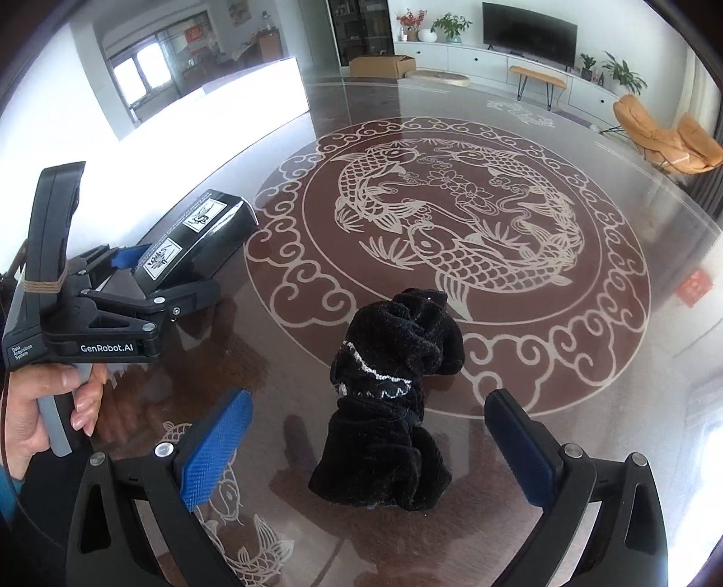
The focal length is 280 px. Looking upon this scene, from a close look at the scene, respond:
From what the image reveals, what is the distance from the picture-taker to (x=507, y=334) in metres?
0.14

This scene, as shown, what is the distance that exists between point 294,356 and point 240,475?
0.243ft

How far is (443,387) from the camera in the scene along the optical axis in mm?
130

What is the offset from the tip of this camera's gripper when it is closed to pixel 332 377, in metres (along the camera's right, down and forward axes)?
(-0.015, -0.009, -0.019)

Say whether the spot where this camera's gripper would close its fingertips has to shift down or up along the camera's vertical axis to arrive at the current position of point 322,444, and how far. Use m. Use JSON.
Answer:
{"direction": "down", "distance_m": 0.028}

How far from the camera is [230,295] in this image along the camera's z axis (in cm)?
17.8

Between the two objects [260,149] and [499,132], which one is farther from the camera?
[260,149]

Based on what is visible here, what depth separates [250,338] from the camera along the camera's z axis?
0.16m

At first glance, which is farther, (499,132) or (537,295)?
(499,132)

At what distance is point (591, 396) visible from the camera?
0.11m

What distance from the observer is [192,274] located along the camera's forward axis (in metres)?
0.17

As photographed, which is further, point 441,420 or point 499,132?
point 499,132

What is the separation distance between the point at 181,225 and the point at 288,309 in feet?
0.39

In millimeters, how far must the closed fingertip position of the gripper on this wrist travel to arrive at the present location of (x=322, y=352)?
34

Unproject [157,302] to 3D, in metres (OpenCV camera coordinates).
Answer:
(-0.118, -0.005, 0.124)

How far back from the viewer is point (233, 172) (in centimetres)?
28.0

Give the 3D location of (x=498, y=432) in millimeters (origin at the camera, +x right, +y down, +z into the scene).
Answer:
(51, 48, 93)

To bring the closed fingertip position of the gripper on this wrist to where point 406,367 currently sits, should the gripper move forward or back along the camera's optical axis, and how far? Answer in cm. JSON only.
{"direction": "back", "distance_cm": 3.0}

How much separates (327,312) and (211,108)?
1.047 ft

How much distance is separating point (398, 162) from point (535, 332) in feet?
0.63

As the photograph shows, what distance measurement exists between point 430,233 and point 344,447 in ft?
0.48

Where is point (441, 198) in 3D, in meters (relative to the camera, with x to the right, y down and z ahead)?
(0.059, -0.087, 0.200)

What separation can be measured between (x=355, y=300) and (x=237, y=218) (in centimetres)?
11.2

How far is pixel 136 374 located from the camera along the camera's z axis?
0.511 ft

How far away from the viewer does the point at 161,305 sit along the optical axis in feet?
0.41

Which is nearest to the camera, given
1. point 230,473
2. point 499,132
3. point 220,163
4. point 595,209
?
point 230,473

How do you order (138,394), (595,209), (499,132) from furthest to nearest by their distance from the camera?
(499,132) → (595,209) → (138,394)
